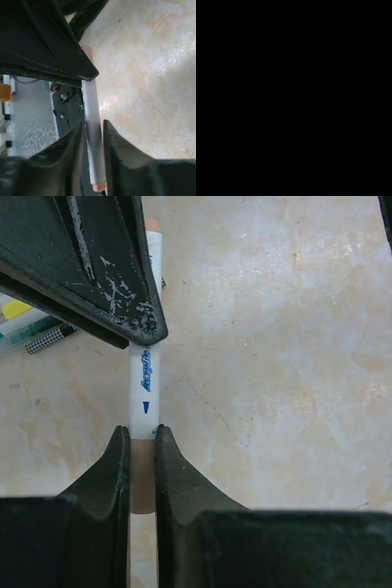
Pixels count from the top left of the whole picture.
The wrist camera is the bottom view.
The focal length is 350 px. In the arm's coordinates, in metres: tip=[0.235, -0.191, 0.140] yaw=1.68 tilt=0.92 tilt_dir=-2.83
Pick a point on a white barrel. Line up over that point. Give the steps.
White barrel: pixel (144, 384)
Spot straight below the gripper: (145, 437)
Gap right in the picture ≈ 0.002 m
Gap up in the picture ≈ 0.023 m
Picture right, in the arm's axes = (cos(yaw), sin(yaw)) = (cos(1.68), sin(1.68)) = (-0.109, 0.994)
Picture up, in the arm's axes = (-sin(yaw), cos(yaw)) = (-0.994, -0.109)
Move = gap right · picture right + gap up · picture up = 0.002 · (-0.109, 0.994) + 0.023 · (-0.994, -0.109) = (-0.023, -0.001) m
Target = tip + move = (0.235, -0.191) + (-0.023, -0.001) = (0.212, -0.192) m
Distance to move = √((-0.023)² + (-0.001)²) = 0.023 m
Lined up to begin with (within 0.02 m)? 0.023 ≥ 0.02, so no
